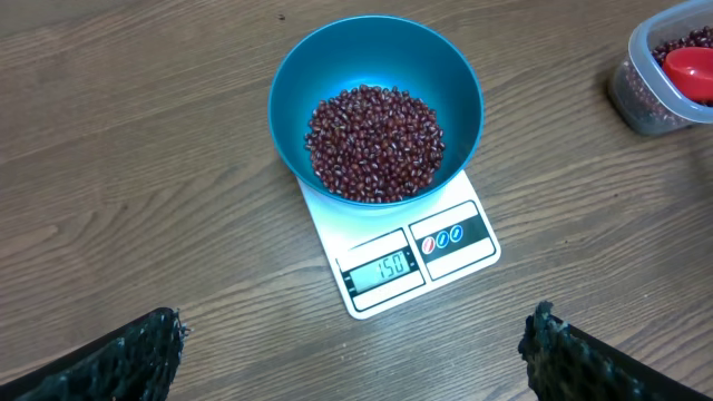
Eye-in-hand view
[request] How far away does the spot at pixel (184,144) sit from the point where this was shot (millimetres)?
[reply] Roughly 384 mm.
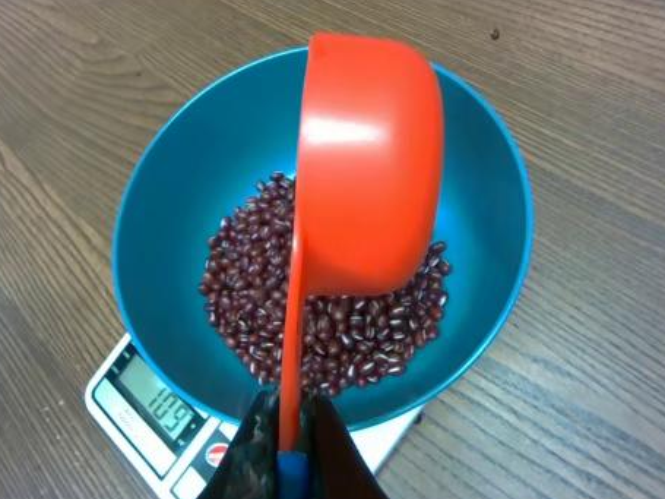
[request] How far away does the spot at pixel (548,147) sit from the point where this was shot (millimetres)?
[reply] Roughly 294 mm.
